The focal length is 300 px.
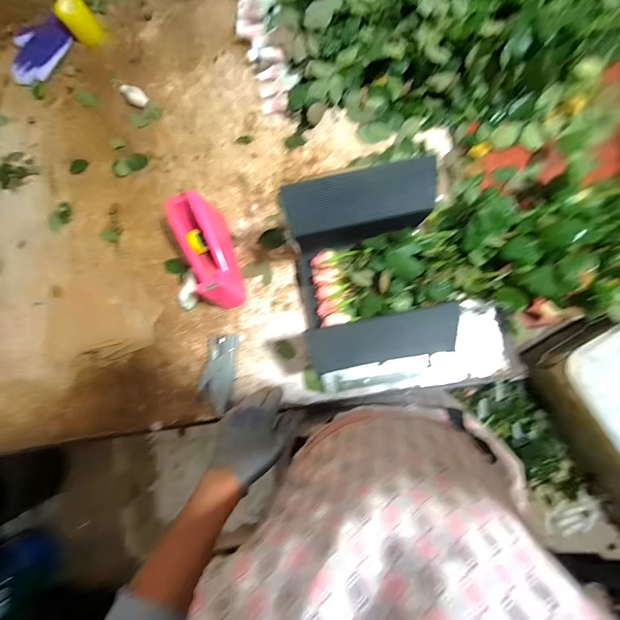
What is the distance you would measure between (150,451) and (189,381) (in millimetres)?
718

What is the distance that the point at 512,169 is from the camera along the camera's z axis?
593mm

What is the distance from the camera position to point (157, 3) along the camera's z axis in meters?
0.683

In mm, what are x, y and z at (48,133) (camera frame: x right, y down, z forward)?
(-593, -401, 681)

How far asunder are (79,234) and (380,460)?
72.2 cm

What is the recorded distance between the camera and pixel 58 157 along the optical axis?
26.42 inches

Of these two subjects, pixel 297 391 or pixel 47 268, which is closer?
pixel 297 391

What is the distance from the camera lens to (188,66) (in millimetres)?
673

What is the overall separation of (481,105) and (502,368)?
0.506 m

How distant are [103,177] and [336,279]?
55.8 cm

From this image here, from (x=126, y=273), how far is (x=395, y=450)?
0.586 metres

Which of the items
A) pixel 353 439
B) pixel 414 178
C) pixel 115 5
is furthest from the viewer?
pixel 115 5

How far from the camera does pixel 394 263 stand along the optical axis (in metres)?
0.509

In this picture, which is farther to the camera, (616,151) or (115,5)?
(115,5)

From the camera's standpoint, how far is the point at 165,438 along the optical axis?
3.677 ft

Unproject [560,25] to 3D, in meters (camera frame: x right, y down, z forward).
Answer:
(0.435, -0.493, 0.520)

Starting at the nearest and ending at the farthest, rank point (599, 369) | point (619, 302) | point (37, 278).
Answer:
point (619, 302) → point (37, 278) → point (599, 369)

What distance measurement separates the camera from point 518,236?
0.515m

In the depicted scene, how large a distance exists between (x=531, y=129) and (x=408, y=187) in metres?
0.408

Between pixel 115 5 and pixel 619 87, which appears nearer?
pixel 619 87

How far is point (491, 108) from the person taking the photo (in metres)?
0.584

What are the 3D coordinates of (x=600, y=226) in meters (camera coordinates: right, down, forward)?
(0.511, -0.147, 0.528)

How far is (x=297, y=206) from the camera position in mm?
403
